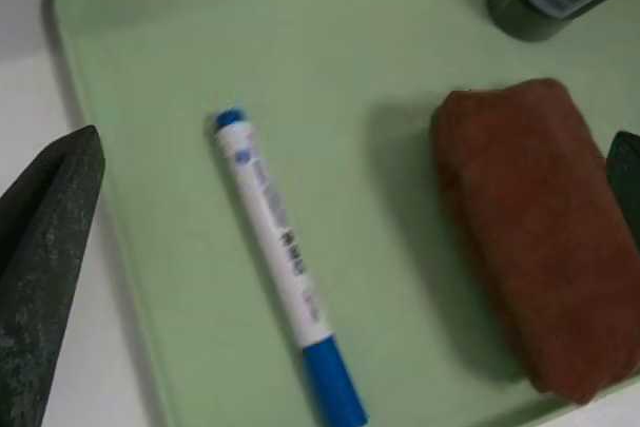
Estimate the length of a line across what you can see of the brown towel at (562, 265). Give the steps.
Real size ~ 12.8 cm
Opposite edges: (479, 92), (618, 381)
Size in the image = sqrt((618 - 479)**2 + (381 - 92)**2) = 321 px
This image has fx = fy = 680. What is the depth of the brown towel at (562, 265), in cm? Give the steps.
Depth = focal length * real size / size in the image = 680 * 12.8 / 321 = 27.1 cm
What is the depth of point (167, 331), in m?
0.283
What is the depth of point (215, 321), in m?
0.288
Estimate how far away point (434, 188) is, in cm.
32.4
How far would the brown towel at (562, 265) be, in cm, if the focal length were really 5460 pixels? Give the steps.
Depth = focal length * real size / size in the image = 5460 * 12.8 / 321 = 217.7 cm
